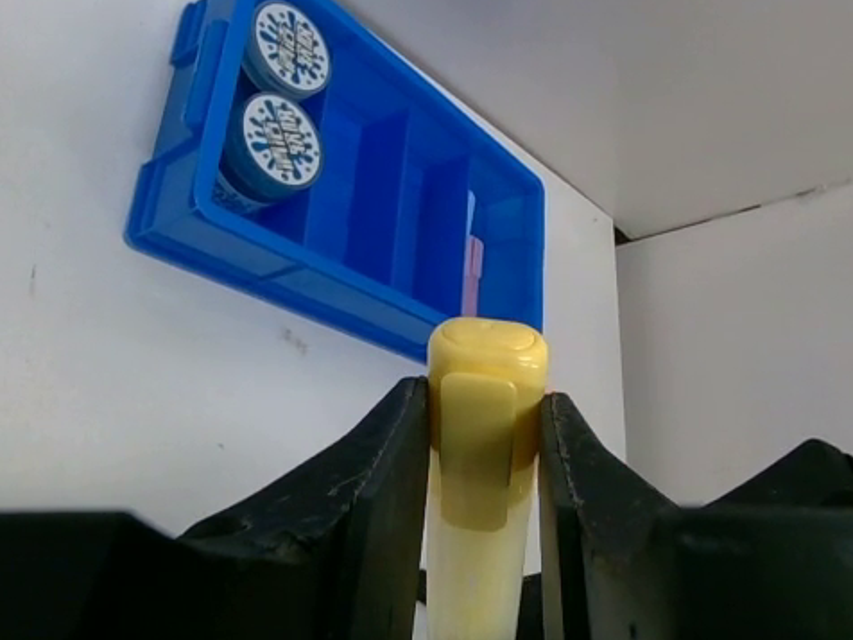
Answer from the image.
**Question:** how wide would u say the blue tray at column 362, row 251 is
In inches, please. Digits only.
**Answer:** 8.2

**Question:** What's the distance from my viewpoint to the yellow highlighter at column 486, row 363 (inches)? Digits only.
**Answer:** 5.3

**Question:** Quick check: how far is the blue tray at column 362, row 251 from the yellow highlighter at column 486, row 363 (inches)? Digits only.
**Answer:** 17.3

